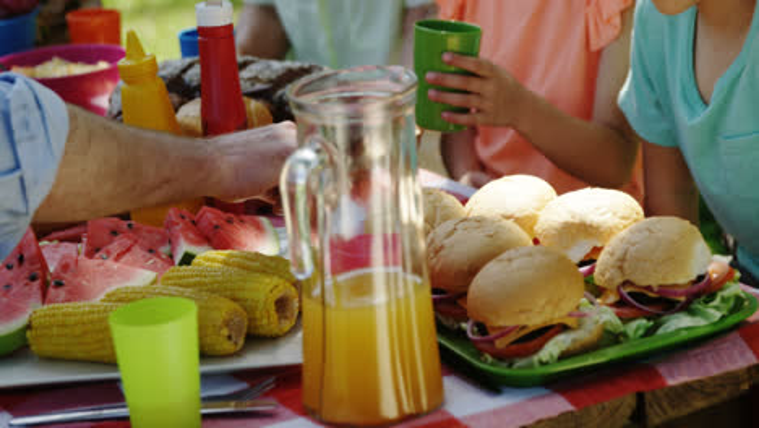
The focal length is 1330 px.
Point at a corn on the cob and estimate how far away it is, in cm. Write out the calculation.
Position in the image: (210, 315)
Edge pixels: (119, 287), (244, 333)
Size in pixels = √((244 - 119)² + (333 - 287)²) = 133 px
Physical size ≈ 10.9 cm
Depth = focal length × physical size / size in pixels = 1330 × 10.9 / 133 = 109.0 cm
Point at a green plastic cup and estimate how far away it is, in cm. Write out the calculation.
Position in the image: (433, 62)
Edge pixels: (430, 128), (446, 21)
Size in pixels = √((446 - 430)² + (128 - 21)²) = 108 px
Physical size ≈ 11.4 cm
Depth = focal length × physical size / size in pixels = 1330 × 11.4 / 108 = 140.4 cm
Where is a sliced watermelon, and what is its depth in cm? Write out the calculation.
Position in the image: (91, 279)
Edge pixels: (51, 284), (154, 273)
Size in pixels = √((154 - 51)² + (284 - 273)²) = 104 px
Physical size ≈ 9.5 cm
Depth = focal length × physical size / size in pixels = 1330 × 9.5 / 104 = 121.5 cm
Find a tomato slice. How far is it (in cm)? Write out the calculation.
Position in the image: (521, 346)
Edge pixels: (480, 350), (563, 329)
Size in pixels = √((563 - 480)² + (350 - 329)²) = 86 px
Physical size ≈ 6.8 cm
Depth = focal length × physical size / size in pixels = 1330 × 6.8 / 86 = 105.2 cm
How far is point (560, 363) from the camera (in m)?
1.045
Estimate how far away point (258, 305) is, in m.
1.115
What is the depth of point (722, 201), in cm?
151.5
